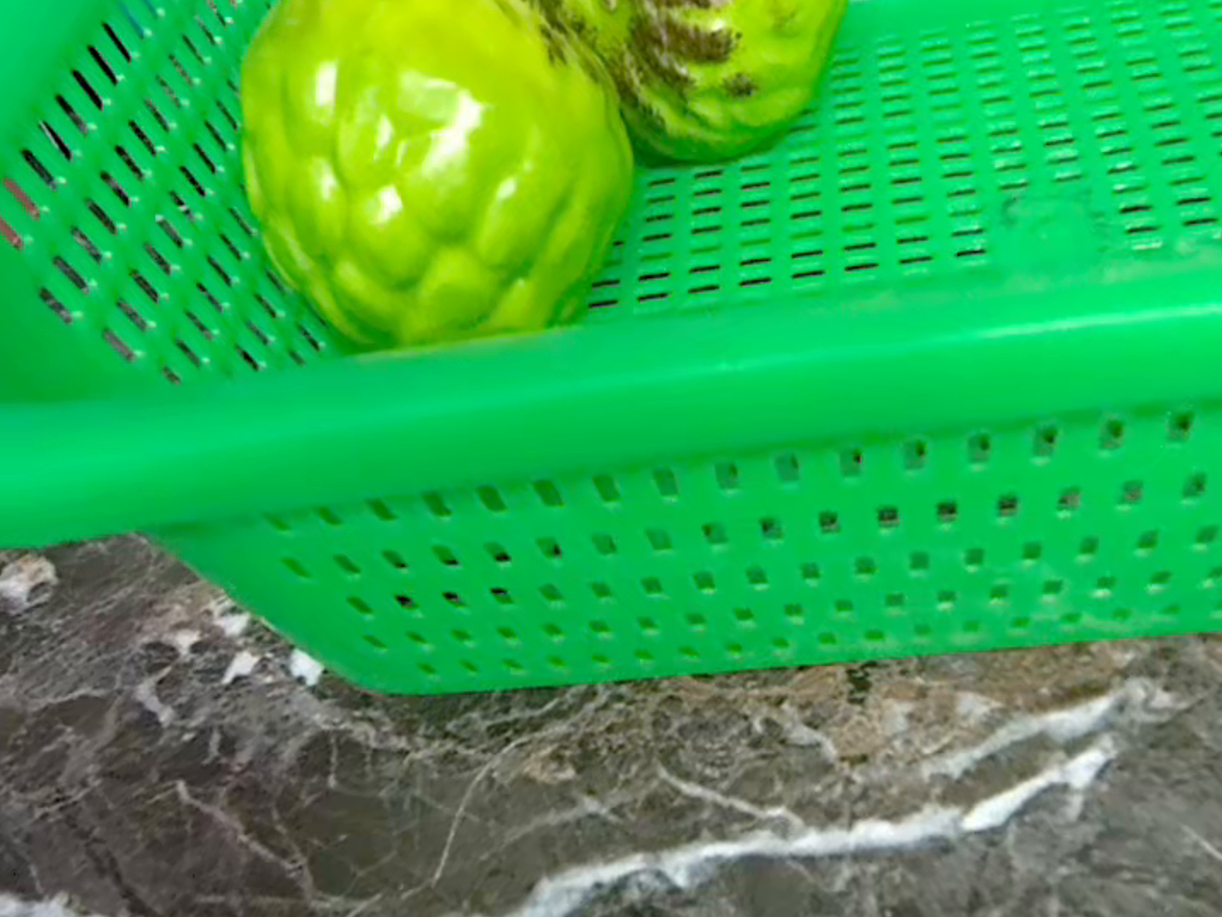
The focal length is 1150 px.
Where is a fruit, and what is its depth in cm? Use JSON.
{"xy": [441, 168], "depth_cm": 19.5}
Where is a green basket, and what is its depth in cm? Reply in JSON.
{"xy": [1204, 303], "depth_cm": 10.9}
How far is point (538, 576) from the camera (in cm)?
16.1
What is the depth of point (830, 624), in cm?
17.6
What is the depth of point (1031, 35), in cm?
28.7
